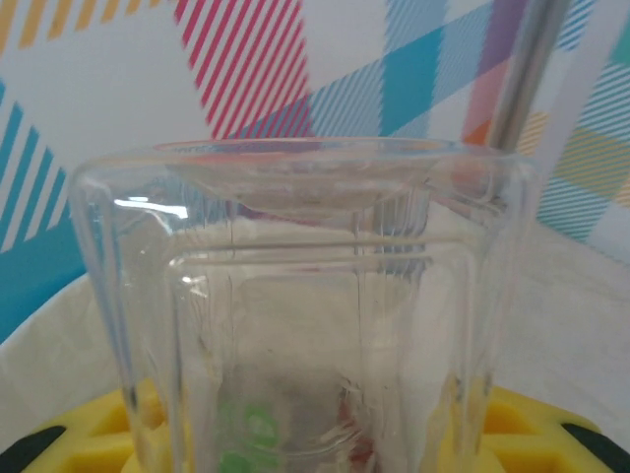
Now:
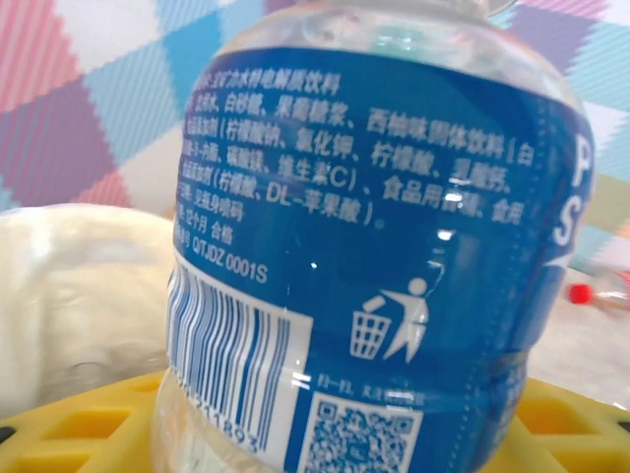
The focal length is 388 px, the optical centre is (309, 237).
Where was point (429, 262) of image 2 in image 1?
out of view
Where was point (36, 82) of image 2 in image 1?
[272, 100]
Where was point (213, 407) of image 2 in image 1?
moved
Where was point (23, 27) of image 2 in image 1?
[274, 51]
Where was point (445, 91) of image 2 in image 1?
out of view
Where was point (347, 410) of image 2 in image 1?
moved
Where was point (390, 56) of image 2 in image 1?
out of view
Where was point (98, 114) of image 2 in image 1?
[312, 131]
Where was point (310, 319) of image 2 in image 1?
out of view
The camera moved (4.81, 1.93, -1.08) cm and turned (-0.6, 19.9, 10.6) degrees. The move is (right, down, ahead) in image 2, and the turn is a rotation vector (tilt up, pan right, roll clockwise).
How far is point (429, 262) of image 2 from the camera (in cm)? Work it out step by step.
In image 1: out of view, so can't triangulate
Depth by eye: about 5.1 cm
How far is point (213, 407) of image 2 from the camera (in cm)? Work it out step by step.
In image 1: it moved, so can't triangulate
Depth by eye: about 5.8 cm
